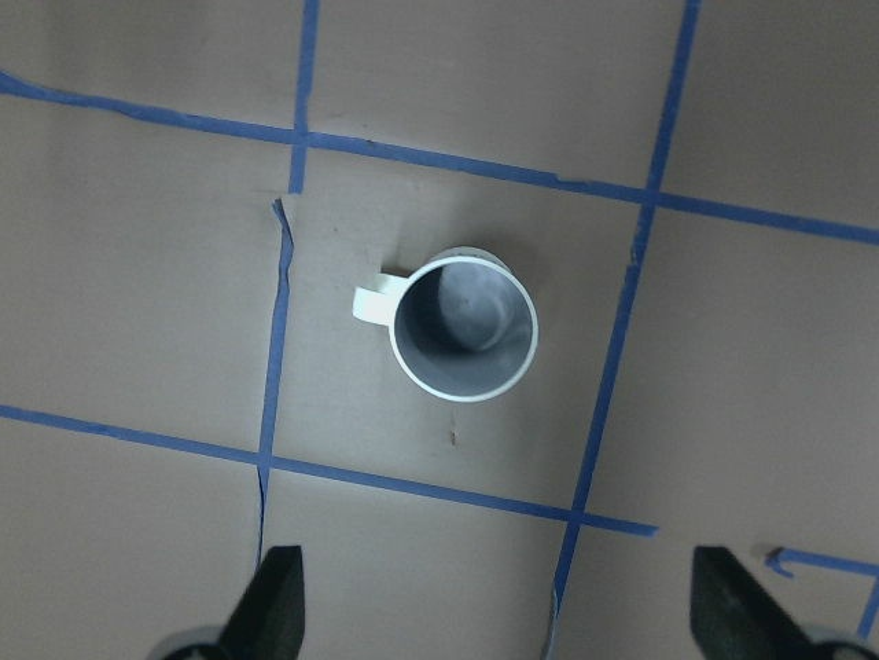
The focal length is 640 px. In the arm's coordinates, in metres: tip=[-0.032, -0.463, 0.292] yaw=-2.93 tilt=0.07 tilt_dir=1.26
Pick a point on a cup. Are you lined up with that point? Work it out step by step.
Cup: pixel (464, 327)
Going straight down, the gripper lands at: (477, 339)
Offset right in the image ≈ -0.009 m
Offset up in the image ≈ 0.009 m
Image right, in the arm's axes = (cos(yaw), sin(yaw)) = (cos(-2.93), sin(-2.93)) = (-0.978, -0.210)
Image up, in the arm's axes = (-sin(yaw), cos(yaw)) = (0.210, -0.978)
Move = offset right × image right + offset up × image up = -0.009 × (-0.978, -0.210) + 0.009 × (0.210, -0.978) = (0.011, -0.007) m
Goal = tip + move = (-0.032, -0.463) + (0.011, -0.007) = (-0.021, -0.470) m
Length of the move = √(0.011² + (-0.007)²) = 0.013 m
Lined up (within 0.02 m)? 0.013 < 0.02, so yes
